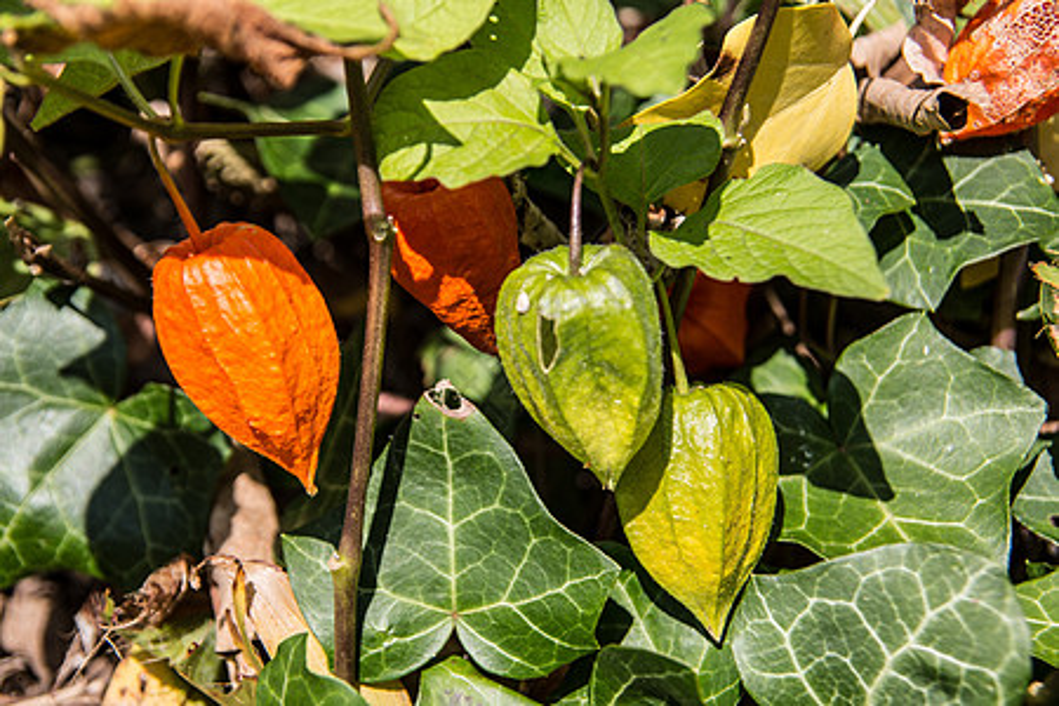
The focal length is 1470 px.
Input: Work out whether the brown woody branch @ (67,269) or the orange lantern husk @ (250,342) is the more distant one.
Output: The brown woody branch, by depth.
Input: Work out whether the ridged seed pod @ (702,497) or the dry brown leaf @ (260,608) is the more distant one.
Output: The dry brown leaf, by depth.
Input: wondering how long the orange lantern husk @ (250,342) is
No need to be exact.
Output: About 53mm.
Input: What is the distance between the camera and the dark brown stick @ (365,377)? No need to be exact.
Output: The camera is 282mm from the dark brown stick @ (365,377).
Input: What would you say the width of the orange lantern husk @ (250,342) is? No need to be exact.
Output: Around 32mm, I'd say.
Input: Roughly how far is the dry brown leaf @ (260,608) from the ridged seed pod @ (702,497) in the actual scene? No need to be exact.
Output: roughly 108mm
